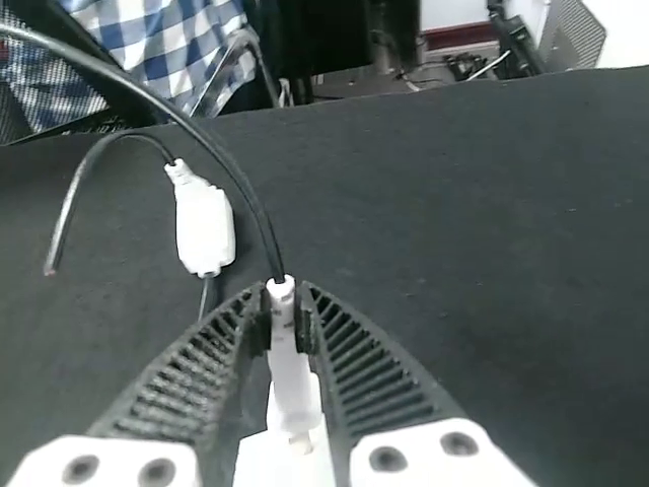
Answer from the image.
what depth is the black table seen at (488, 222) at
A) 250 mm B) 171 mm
A
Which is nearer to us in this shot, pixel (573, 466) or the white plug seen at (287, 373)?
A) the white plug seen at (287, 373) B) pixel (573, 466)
A
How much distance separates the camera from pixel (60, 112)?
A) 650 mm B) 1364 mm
A
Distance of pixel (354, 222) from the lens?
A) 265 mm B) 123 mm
A
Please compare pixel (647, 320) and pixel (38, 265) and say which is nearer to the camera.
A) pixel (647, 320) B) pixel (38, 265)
A
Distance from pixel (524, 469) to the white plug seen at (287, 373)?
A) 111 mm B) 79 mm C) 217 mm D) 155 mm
A
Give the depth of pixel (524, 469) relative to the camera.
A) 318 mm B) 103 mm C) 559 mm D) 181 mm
D
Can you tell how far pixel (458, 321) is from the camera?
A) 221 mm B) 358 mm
A
